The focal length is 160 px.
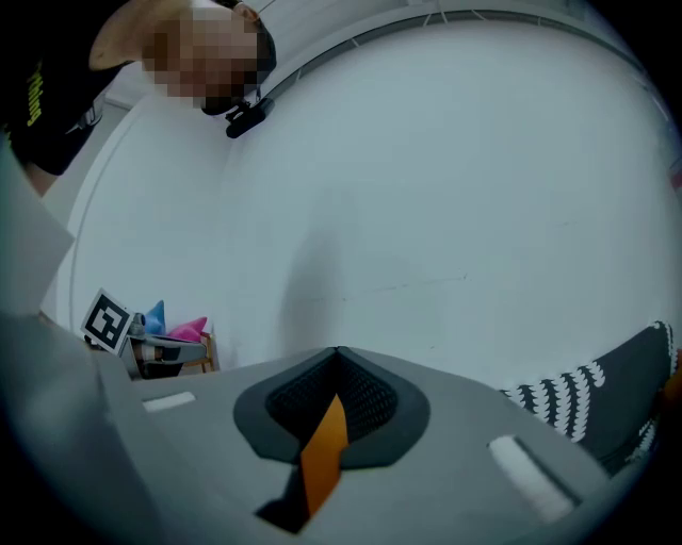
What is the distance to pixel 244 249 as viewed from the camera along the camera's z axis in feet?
2.618

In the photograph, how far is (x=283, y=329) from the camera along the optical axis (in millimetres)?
600

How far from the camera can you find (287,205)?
0.651 m

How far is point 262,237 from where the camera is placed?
0.718m

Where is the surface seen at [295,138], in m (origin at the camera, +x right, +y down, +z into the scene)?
(-0.243, -0.695, 0.695)

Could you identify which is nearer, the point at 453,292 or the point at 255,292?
the point at 453,292

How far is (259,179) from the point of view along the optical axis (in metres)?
0.811

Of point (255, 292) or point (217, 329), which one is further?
point (217, 329)

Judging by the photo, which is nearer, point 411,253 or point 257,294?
point 411,253

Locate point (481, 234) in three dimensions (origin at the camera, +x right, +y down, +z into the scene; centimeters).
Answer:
(33.4, -8.5, 31.1)

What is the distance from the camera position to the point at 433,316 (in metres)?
0.353

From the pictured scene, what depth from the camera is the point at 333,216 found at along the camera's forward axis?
1.728 feet

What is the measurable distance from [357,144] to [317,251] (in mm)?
429

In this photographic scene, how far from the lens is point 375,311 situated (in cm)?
42.7

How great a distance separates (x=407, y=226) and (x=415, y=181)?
0.138 m

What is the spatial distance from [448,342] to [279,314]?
0.585 m

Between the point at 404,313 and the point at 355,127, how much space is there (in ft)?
2.306
